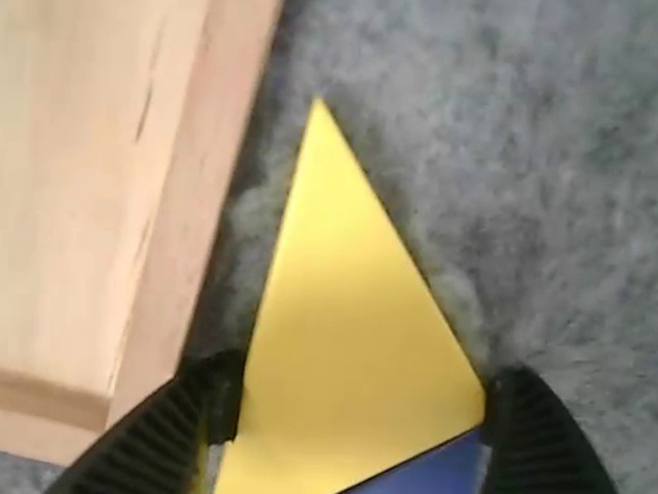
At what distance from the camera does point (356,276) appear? The depth is 10 cm.
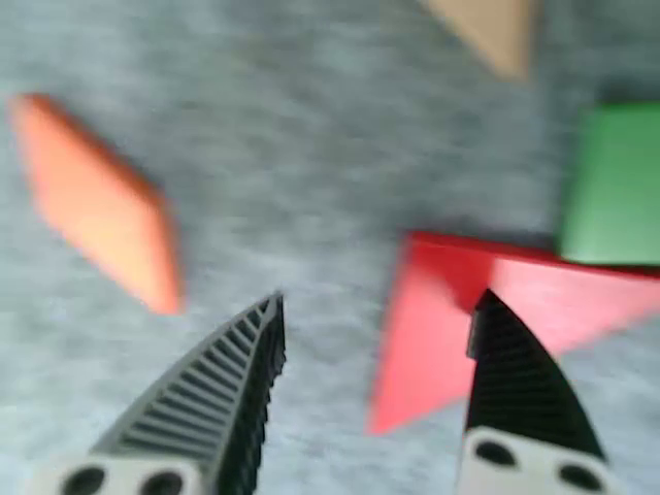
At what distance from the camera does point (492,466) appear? The depth is 7 cm.
